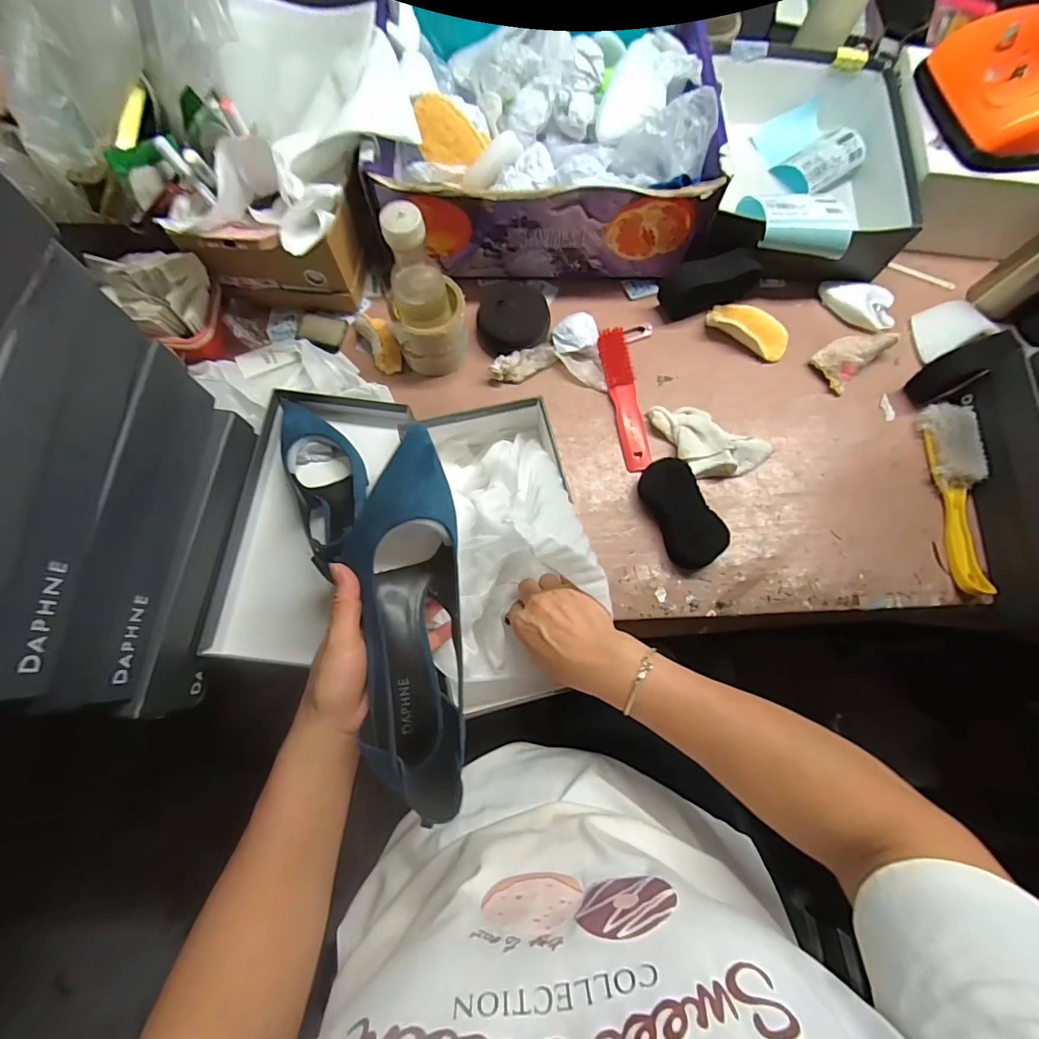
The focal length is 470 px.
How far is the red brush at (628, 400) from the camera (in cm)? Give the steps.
Edge pixels: (608, 329), (640, 472)
Physical size across the view ~ 18.8 cm
Size in pixels = sqrt((640 - 608)**2 + (472 - 329)**2) = 147 px
Distance = focal length * physical size / size in pixels = 470 * 18.8 / 147 = 60.1 cm
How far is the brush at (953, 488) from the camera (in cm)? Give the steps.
Edge pixels: (943, 403), (982, 598)
Physical size across the view ~ 23.5 cm
Size in pixels = sqrt((982 - 943)**2 + (598 - 403)**2) = 199 px
Distance = focal length * physical size / size in pixels = 470 * 23.5 / 199 = 55.5 cm
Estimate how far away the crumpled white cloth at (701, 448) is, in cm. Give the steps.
Edge pixels: (646, 414), (758, 467)
Physical size across the view ~ 15.2 cm
Size in pixels = sqrt((758 - 646)**2 + (467 - 414)**2) = 124 px
Distance = focal length * physical size / size in pixels = 470 * 15.2 / 124 = 57.6 cm
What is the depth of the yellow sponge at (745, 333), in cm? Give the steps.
Edge pixels: (713, 308), (785, 352)
Physical size across the view ~ 11.0 cm
Size in pixels = sqrt((785 - 713)**2 + (352 - 308)**2) = 84 px
Distance = focal length * physical size / size in pixels = 470 * 11.0 / 84 = 61.5 cm
